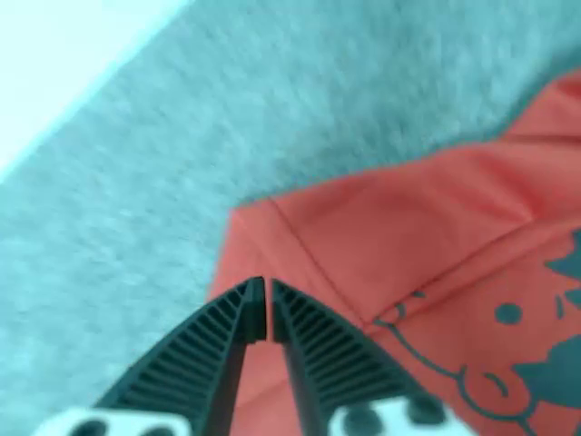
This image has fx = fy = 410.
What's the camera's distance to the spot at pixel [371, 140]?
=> About 7.8 in from the camera.
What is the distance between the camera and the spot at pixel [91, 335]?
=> Close to 8.9 in.
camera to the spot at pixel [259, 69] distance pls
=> 8.8 in from the camera.
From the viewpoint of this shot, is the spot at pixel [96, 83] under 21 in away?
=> yes
